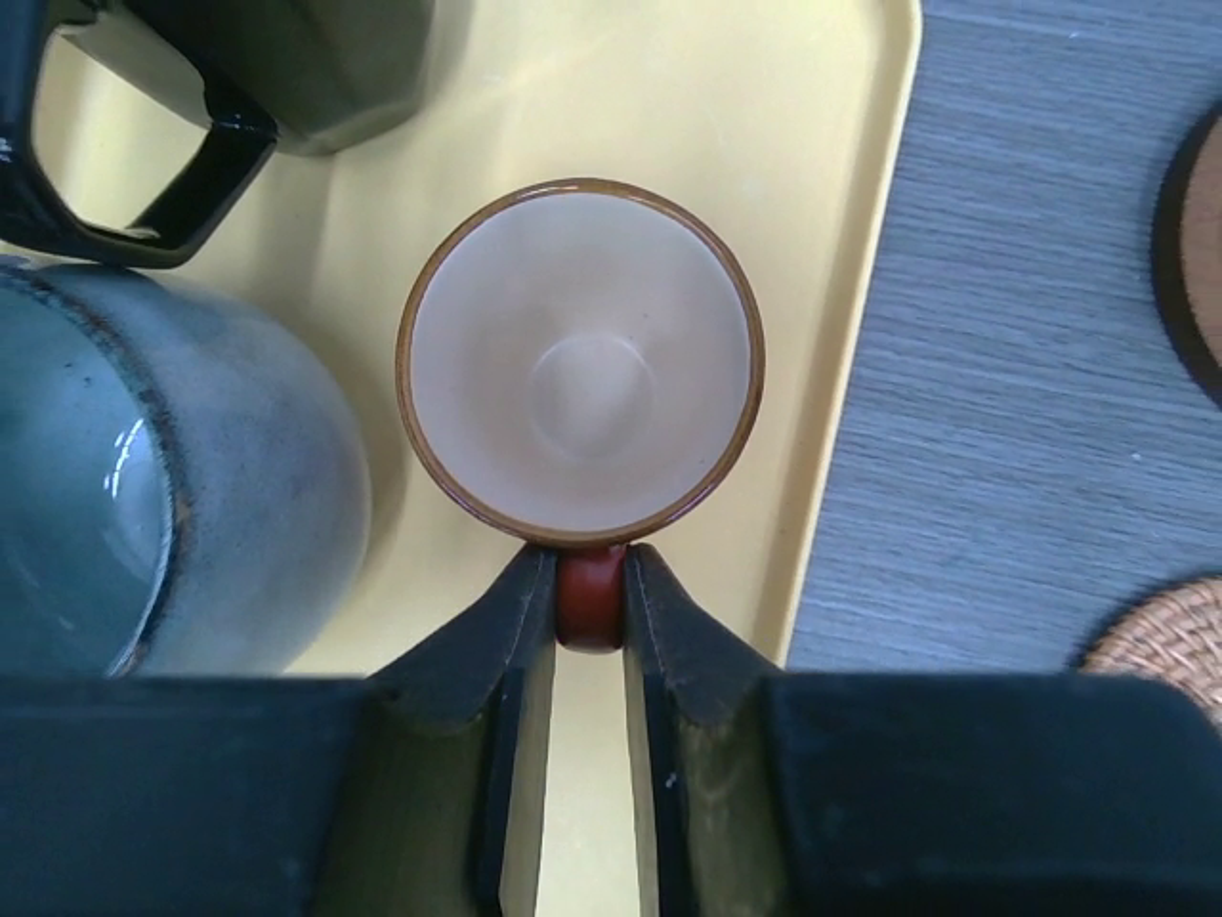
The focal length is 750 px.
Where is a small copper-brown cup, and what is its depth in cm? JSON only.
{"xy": [579, 354], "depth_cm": 14.0}
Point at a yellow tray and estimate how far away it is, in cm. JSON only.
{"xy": [757, 113], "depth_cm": 19.2}
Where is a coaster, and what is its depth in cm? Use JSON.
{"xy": [1169, 640], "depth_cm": 18.4}
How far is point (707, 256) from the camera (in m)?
0.128
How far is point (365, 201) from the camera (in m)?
0.199
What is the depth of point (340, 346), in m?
0.199
